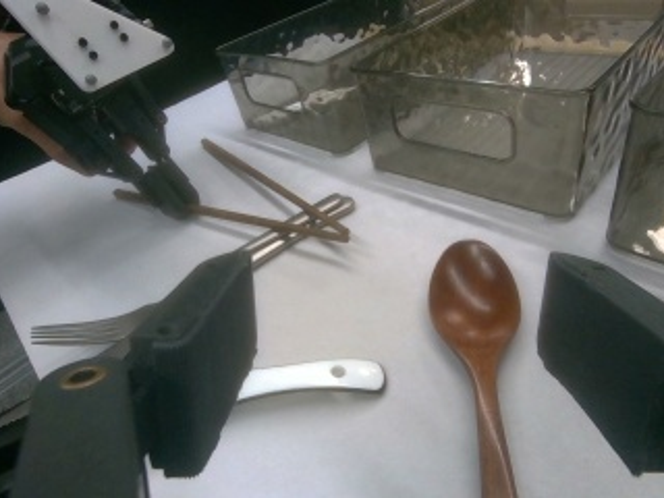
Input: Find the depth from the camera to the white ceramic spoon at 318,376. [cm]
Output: 19.3 cm
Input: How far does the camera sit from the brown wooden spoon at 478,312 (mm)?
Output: 196 mm
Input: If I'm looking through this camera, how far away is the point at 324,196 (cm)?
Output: 32.8 cm
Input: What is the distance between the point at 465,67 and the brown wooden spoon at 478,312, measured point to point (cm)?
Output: 28.0 cm
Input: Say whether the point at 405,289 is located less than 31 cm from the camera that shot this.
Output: Yep
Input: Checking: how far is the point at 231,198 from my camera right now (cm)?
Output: 35.7 cm
